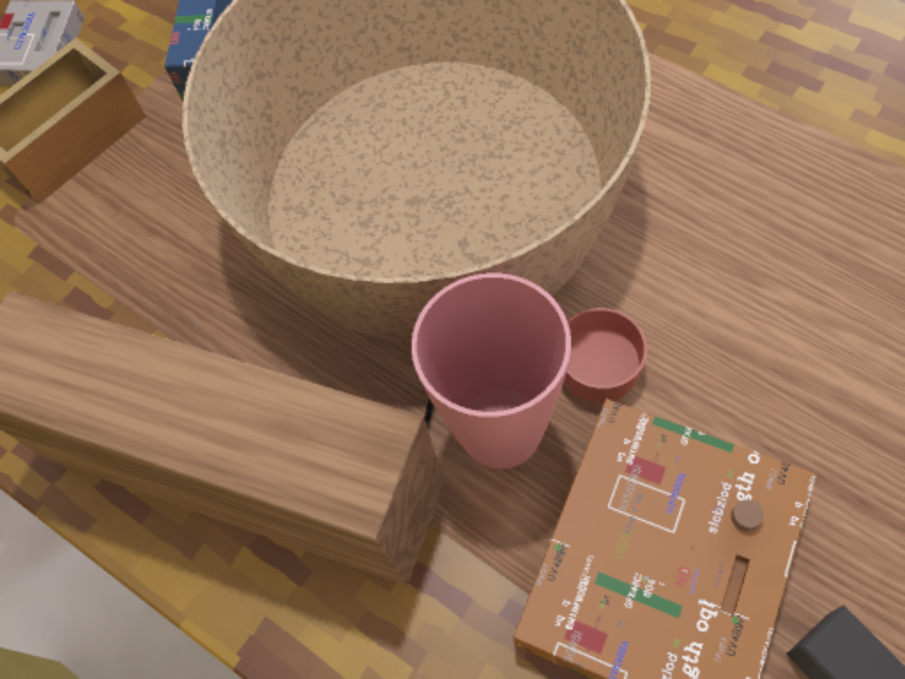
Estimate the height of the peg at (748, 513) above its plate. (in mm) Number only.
8
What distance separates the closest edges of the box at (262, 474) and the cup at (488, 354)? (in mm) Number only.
8
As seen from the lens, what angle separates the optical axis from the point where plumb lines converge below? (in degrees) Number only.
27
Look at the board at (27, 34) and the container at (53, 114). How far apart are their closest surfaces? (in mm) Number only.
25
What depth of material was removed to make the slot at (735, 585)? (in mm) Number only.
6
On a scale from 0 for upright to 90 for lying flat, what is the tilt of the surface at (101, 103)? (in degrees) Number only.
0
